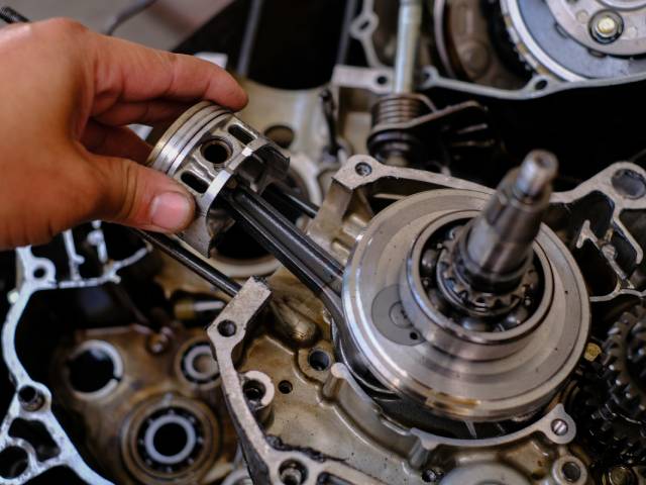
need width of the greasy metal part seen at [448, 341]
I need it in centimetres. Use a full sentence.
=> The width across the greasy metal part seen at [448, 341] works out to 10.6 centimetres.
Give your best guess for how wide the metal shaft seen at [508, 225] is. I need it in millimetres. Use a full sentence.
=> The breadth of the metal shaft seen at [508, 225] is about 23 millimetres.
